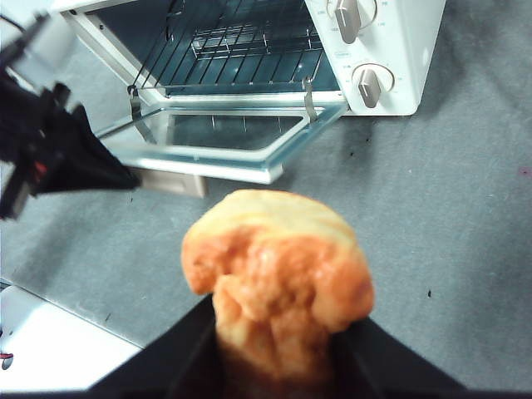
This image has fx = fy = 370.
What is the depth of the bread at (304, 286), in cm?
8.5
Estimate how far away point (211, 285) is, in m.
0.09
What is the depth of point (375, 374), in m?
0.07
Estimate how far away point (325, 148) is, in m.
0.42
